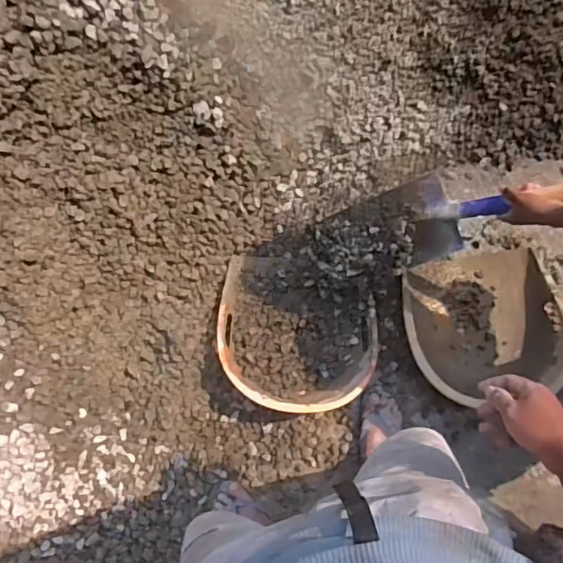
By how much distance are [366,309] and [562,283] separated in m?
0.550

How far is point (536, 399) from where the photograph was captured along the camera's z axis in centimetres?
59.8

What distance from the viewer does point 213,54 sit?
4.209 ft

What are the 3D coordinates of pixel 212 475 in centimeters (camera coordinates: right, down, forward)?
(-18.1, 50.7, 139.6)

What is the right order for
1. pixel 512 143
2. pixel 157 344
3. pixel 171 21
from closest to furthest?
pixel 171 21 < pixel 157 344 < pixel 512 143

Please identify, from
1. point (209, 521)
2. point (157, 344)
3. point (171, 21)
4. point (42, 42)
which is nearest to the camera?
point (209, 521)

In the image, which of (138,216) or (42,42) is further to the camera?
(138,216)

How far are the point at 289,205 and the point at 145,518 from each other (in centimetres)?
88.1

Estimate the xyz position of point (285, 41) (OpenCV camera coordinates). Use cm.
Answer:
(0.9, -54.4, 131.2)

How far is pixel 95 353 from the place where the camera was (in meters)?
1.325

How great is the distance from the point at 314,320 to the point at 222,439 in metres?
0.395

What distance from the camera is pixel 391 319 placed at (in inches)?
56.94

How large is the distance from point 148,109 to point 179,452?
833mm

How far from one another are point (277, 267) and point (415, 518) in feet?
3.169

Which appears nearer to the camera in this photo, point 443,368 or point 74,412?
point 74,412

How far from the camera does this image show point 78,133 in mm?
1209

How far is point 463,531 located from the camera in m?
0.529

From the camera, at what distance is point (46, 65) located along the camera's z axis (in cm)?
113.1

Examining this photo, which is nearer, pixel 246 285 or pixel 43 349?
pixel 43 349

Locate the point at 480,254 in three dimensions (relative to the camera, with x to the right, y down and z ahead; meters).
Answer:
(0.538, -0.071, 1.483)

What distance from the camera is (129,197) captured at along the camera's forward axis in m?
1.291

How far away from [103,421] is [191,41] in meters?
0.900

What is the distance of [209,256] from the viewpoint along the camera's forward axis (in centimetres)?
142.0
